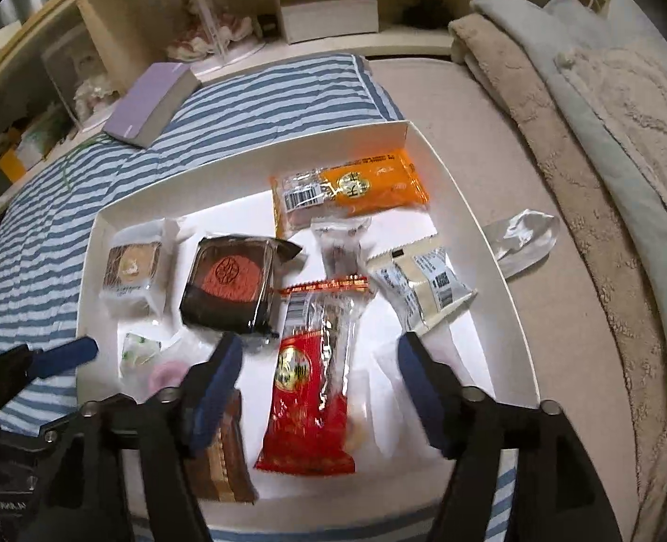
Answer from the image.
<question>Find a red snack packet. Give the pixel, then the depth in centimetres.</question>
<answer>(313, 390), 15.6 centimetres</answer>
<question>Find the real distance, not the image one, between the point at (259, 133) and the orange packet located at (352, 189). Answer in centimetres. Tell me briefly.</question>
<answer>14.2 centimetres or so.</answer>
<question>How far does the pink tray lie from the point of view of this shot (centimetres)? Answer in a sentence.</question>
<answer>I don't see a pink tray.</answer>
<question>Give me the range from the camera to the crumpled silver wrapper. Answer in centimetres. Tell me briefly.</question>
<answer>Looks like 22.2 centimetres.</answer>
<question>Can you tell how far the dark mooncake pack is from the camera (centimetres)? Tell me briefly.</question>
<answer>Estimated at 18.5 centimetres.</answer>
